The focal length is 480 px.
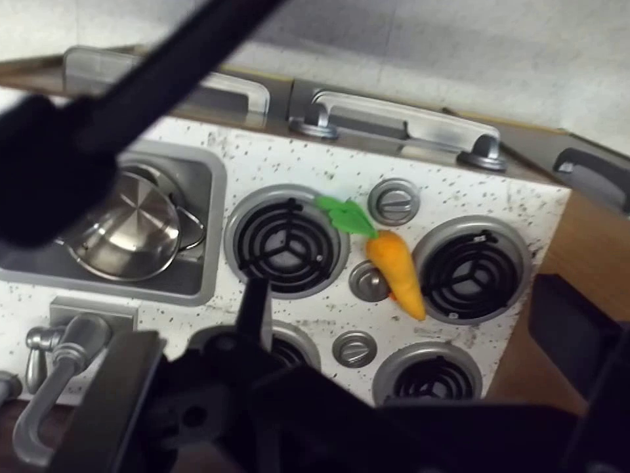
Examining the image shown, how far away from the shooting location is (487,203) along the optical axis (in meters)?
0.491

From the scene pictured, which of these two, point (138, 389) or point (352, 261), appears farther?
point (352, 261)

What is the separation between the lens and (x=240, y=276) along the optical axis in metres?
0.521

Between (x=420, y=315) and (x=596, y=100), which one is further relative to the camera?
(x=596, y=100)

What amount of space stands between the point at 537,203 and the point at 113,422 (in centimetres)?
48.6

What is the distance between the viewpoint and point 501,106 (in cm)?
100.9

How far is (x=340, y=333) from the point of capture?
0.562 metres

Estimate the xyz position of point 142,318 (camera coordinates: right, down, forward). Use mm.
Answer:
(-197, 94, 555)

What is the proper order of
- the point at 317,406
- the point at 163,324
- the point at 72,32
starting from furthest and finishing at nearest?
the point at 72,32, the point at 163,324, the point at 317,406

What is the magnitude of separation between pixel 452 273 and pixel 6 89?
0.465m

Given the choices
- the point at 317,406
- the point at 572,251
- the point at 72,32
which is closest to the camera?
the point at 317,406

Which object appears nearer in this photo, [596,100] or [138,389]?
[138,389]

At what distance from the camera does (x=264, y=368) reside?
0.100 m

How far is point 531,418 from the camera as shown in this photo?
0.296ft

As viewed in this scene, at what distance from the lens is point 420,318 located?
513mm

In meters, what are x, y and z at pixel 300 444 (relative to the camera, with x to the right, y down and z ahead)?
(-0.003, 0.040, 0.092)

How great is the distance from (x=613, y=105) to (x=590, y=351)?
3.540ft

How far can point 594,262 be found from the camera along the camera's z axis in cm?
43.1

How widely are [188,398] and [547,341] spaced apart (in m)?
0.108

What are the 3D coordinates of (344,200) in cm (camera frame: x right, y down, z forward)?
(3.1, -3.7, 49.3)

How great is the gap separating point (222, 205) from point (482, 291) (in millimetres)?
290

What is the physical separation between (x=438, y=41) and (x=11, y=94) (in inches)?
30.73

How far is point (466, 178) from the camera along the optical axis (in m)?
0.481
